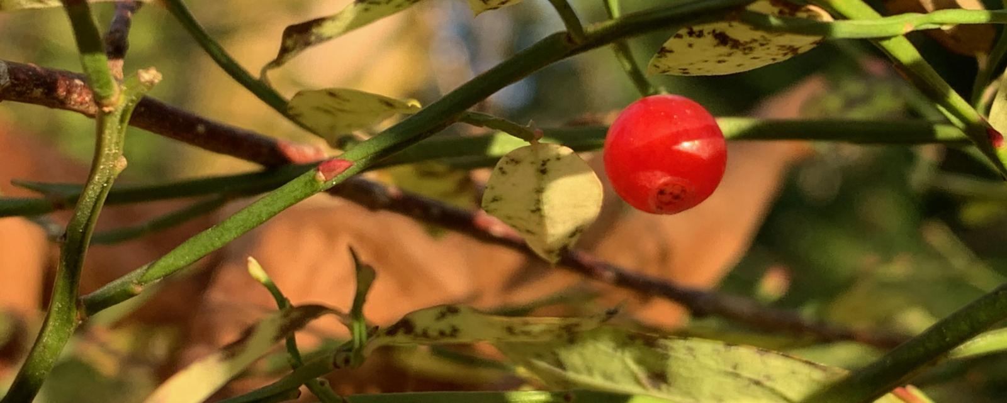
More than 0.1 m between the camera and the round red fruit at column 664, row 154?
no
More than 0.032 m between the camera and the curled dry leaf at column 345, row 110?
yes
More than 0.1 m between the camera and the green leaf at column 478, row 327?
no
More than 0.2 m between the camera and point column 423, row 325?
no
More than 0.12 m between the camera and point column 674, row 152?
no
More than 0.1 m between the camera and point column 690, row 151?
no
